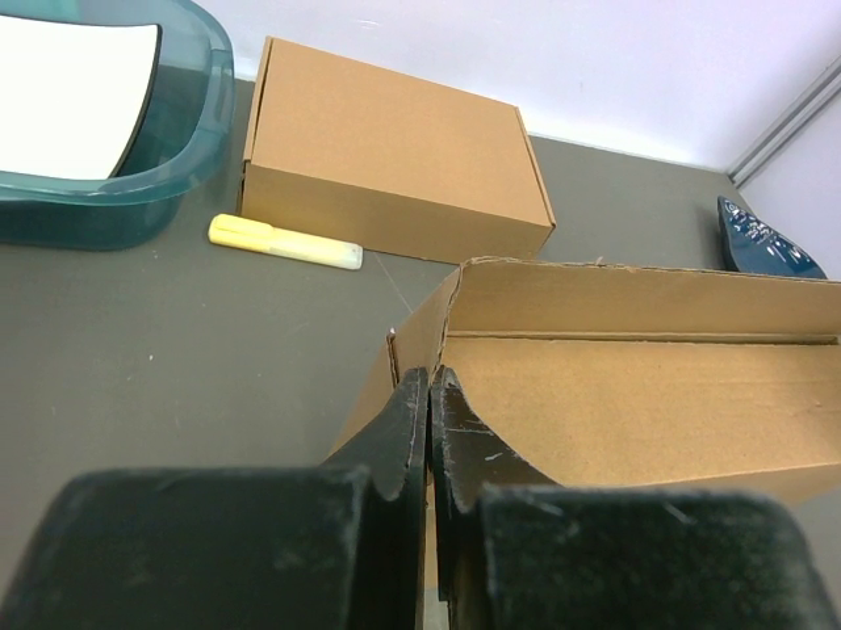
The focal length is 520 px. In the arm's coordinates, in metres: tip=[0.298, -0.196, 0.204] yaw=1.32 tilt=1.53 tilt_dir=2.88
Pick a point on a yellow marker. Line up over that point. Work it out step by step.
Yellow marker: pixel (229, 230)
Spot straight below the gripper: (430, 382)
Gap right in the image: about -0.100 m
Gap up in the image: about 0.209 m
Image right, in the arm's axes = (cos(yaw), sin(yaw)) = (cos(1.32), sin(1.32)) = (0.248, 0.969)
Image up, in the arm's axes = (-sin(yaw), cos(yaw)) = (-0.969, 0.248)
Move = gap right * image right + gap up * image up = -0.100 * (0.248, 0.969) + 0.209 * (-0.969, 0.248) = (-0.227, -0.045) m
Goal = tip + move = (0.298, -0.196) + (-0.227, -0.045) = (0.071, -0.241) m
Length of the move = sqrt((-0.227)^2 + (-0.045)^2) = 0.231 m
Lined up to begin with (within 0.02 m)? 0.231 >= 0.02, so no
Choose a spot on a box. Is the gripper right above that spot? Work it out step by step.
Box: pixel (384, 160)
Spot straight below the gripper: (430, 382)
Gap right in the image: about 0.003 m
Gap up in the image: about 0.279 m
Image right, in the arm's axes = (cos(yaw), sin(yaw)) = (cos(1.32), sin(1.32)) = (0.248, 0.969)
Image up, in the arm's axes = (-sin(yaw), cos(yaw)) = (-0.969, 0.248)
Move = gap right * image right + gap up * image up = 0.003 * (0.248, 0.969) + 0.279 * (-0.969, 0.248) = (-0.270, 0.072) m
Goal = tip + move = (0.298, -0.196) + (-0.270, 0.072) = (0.028, -0.124) m
Length of the move = sqrt((-0.270)^2 + 0.072^2) = 0.279 m
Lined up (within 0.02 m)? 0.279 >= 0.02, so no
